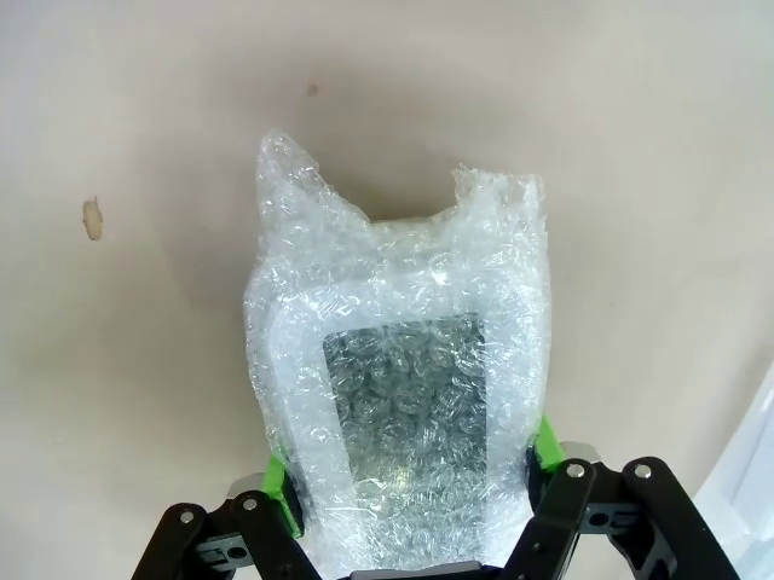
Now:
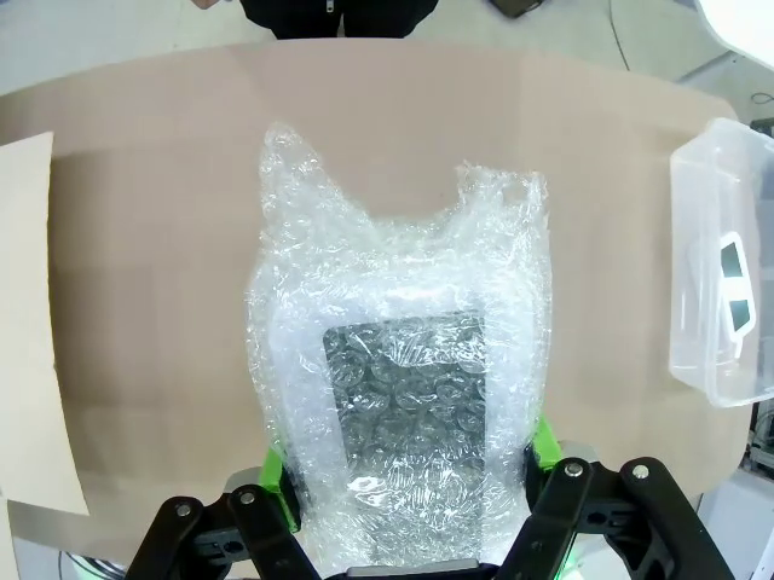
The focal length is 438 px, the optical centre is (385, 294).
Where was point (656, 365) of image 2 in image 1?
hidden
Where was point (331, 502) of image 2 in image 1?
moved
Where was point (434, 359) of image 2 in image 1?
moved
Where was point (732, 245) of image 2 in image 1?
out of view
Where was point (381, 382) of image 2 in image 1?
moved
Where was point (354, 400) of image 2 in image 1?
moved
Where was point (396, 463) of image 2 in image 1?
moved
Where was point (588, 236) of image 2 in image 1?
[651, 306]
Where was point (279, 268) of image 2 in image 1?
moved
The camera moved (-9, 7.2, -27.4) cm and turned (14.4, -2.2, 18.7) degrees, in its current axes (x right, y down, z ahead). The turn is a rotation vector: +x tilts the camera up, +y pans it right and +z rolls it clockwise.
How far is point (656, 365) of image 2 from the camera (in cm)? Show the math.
Match in image 1: hidden, so can't triangulate
Depth by eye ≈ 46.4 cm
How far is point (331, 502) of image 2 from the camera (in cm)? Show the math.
Match in image 1: it moved, so can't triangulate
Depth by eye ≈ 11.6 cm
